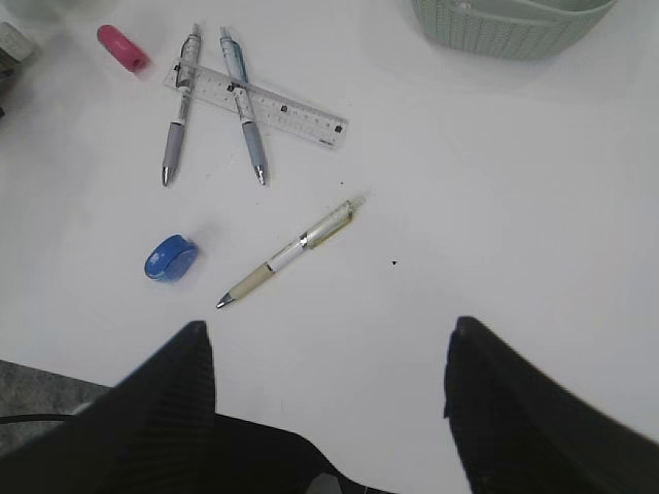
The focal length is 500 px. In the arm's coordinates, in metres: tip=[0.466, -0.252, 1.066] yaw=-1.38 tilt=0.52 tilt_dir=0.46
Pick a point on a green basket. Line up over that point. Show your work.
Green basket: pixel (522, 30)
Spot straight below the gripper: (376, 285)
Error right in the picture ≈ 0.107 m
Error up in the picture ≈ 0.179 m
Picture right, in the arm's axes = (cos(yaw), sin(yaw)) = (cos(-1.38), sin(-1.38)) = (0.190, -0.982)
Picture up, in the arm's axes = (-sin(yaw), cos(yaw)) = (0.982, 0.190)
Move = error right · picture right + error up · picture up = 0.107 · (0.190, -0.982) + 0.179 · (0.982, 0.190) = (0.196, -0.071) m
Goal = tip + move = (0.466, -0.252) + (0.196, -0.071) = (0.662, -0.323) m
Length of the move = √(0.196² + (-0.071)²) = 0.208 m
Lined up to begin with (within 0.02 m)? 0.208 ≥ 0.02, so no
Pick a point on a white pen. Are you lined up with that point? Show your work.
White pen: pixel (340, 216)
Spot straight below the gripper: (376, 285)
Error right in the picture ≈ -0.029 m
Error up in the picture ≈ 0.056 m
Picture right, in the arm's axes = (cos(yaw), sin(yaw)) = (cos(-1.38), sin(-1.38)) = (0.190, -0.982)
Picture up, in the arm's axes = (-sin(yaw), cos(yaw)) = (0.982, 0.190)
Move = error right · picture right + error up · picture up = -0.029 · (0.190, -0.982) + 0.056 · (0.982, 0.190) = (0.049, 0.039) m
Goal = tip + move = (0.466, -0.252) + (0.049, 0.039) = (0.515, -0.213) m
Length of the move = √(0.049² + 0.039²) = 0.063 m
Lined up (within 0.02 m)? 0.063 ≥ 0.02, so no
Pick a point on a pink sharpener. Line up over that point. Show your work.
Pink sharpener: pixel (125, 50)
Spot straight below the gripper: (376, 285)
Error right in the picture ≈ -0.210 m
Error up in the picture ≈ 0.200 m
Picture right, in the arm's axes = (cos(yaw), sin(yaw)) = (cos(-1.38), sin(-1.38)) = (0.190, -0.982)
Picture up, in the arm's axes = (-sin(yaw), cos(yaw)) = (0.982, 0.190)
Move = error right · picture right + error up · picture up = -0.210 · (0.190, -0.982) + 0.200 · (0.982, 0.190) = (0.157, 0.244) m
Goal = tip + move = (0.466, -0.252) + (0.157, 0.244) = (0.623, -0.008) m
Length of the move = √(0.157² + 0.244²) = 0.290 m
Lined up to begin with (within 0.02 m)? 0.290 ≥ 0.02, so no
